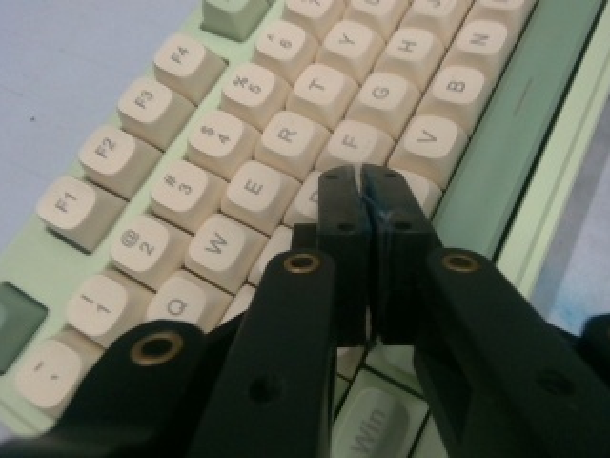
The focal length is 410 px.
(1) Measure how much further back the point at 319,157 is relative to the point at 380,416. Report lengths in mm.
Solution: 30 millimetres.
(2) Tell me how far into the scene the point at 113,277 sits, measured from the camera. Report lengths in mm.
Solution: 113 millimetres.
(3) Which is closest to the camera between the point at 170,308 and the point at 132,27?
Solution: The point at 170,308.
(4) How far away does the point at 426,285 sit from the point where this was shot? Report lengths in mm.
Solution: 75 millimetres.
